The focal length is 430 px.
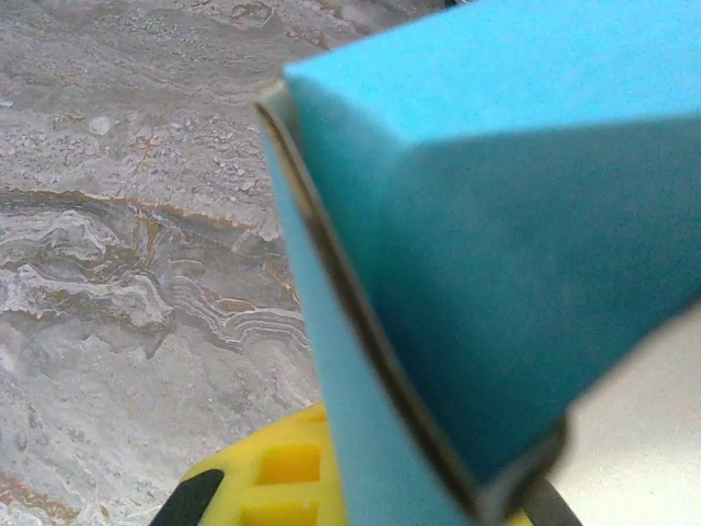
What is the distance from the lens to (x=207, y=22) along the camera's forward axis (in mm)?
219

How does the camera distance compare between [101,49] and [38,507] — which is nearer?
[38,507]

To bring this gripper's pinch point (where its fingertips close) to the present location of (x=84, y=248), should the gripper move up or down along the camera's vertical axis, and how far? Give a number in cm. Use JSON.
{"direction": "up", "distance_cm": 4.2}

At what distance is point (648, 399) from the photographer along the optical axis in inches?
6.50

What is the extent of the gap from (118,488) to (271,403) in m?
0.071

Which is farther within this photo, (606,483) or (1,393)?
(1,393)

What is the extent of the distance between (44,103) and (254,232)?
0.433ft

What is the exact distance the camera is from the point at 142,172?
0.203 m

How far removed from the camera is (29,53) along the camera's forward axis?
0.221 m

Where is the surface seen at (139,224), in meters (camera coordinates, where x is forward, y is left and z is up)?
(0.198, 0.100, 0.018)

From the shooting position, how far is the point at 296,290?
18.7cm

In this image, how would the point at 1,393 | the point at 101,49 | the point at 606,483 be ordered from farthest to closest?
the point at 101,49
the point at 1,393
the point at 606,483

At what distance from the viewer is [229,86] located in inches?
8.29

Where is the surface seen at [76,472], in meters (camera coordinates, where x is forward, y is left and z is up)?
(0.176, 0.116, -0.087)

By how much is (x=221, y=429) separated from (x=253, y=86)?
15.9 cm

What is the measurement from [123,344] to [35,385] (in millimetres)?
42

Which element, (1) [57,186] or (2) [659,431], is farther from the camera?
(1) [57,186]

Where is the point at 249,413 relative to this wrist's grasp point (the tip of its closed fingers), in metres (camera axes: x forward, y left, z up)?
(0.085, 0.046, -0.027)

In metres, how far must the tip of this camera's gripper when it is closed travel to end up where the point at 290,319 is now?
0.097

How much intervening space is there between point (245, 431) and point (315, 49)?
0.180 m

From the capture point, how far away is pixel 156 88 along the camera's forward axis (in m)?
0.213

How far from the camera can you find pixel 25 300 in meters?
0.193

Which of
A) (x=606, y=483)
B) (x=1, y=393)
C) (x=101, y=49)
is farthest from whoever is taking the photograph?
(x=101, y=49)

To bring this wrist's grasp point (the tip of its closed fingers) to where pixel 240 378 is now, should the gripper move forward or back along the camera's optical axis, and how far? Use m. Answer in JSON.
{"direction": "forward", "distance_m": 0.088}

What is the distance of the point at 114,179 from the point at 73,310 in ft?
0.209

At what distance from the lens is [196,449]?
0.577ft

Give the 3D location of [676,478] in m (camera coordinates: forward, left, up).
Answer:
(0.160, -0.121, -0.081)
